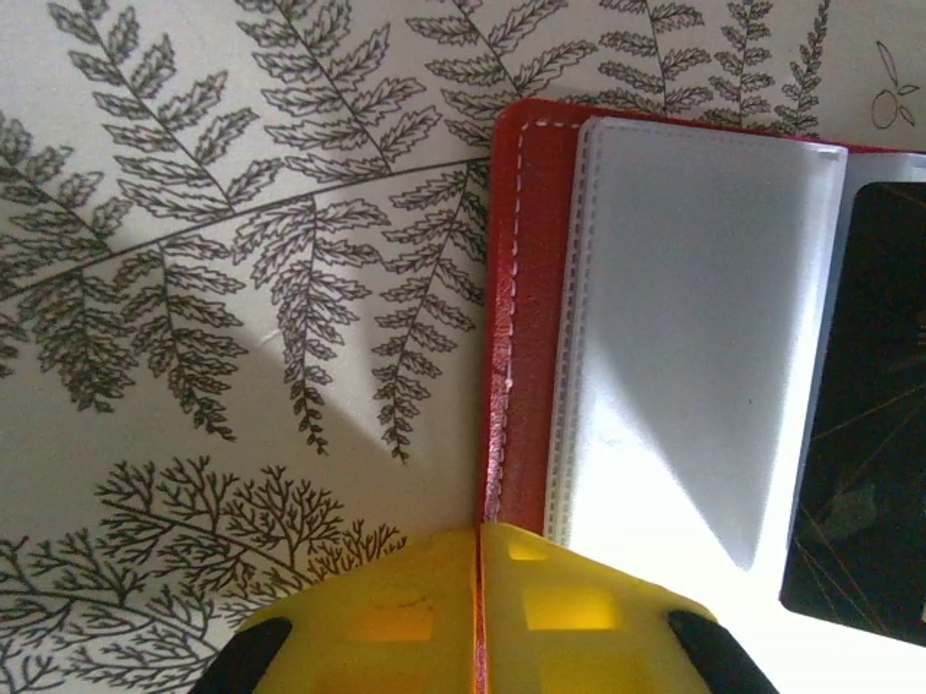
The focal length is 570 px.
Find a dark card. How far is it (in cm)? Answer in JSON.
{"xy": [857, 557], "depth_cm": 10.7}
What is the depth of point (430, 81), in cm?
7.8
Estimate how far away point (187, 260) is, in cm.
7.0
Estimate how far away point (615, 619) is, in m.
0.06
